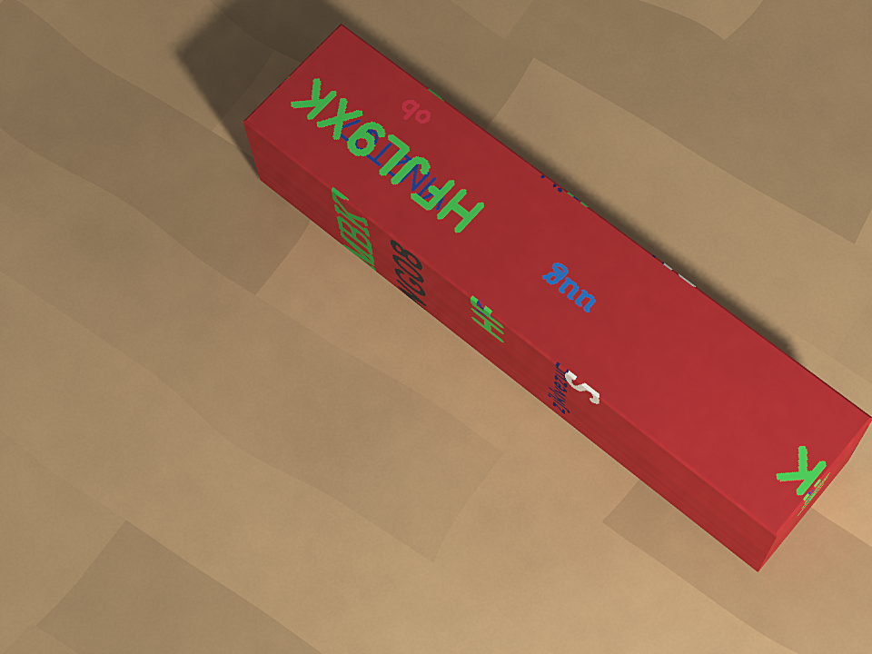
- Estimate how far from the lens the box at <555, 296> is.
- Approximately 468 mm.
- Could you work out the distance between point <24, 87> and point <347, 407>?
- Approximately 147 mm.
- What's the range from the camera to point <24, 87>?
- Approximately 542 mm.
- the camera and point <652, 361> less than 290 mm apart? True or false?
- False.
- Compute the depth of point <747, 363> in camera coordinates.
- Approximately 458 mm.
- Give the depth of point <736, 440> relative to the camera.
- Approximately 451 mm.
